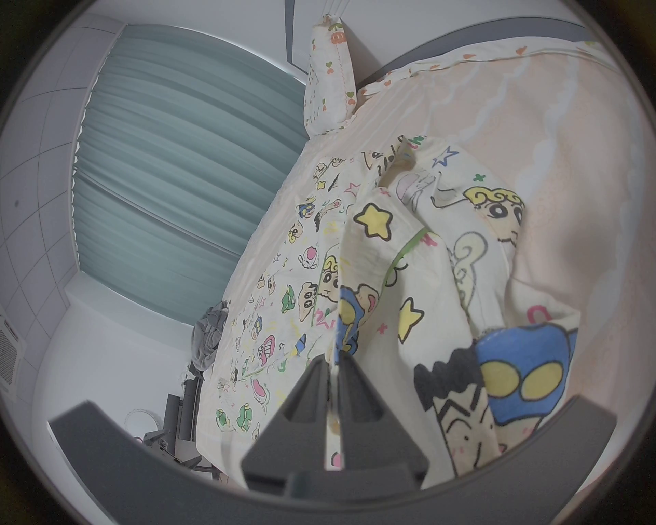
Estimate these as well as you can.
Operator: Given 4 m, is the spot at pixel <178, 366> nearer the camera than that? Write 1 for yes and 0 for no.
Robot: 1
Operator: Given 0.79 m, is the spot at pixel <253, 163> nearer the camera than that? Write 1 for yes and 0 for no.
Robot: 0
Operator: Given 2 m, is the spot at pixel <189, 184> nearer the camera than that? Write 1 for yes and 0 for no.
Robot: 1
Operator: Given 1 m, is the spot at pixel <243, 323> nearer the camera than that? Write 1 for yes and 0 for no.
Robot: 1
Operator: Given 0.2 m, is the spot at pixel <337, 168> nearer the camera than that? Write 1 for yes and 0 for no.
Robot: 0
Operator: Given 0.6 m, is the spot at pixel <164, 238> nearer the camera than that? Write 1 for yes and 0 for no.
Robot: 0
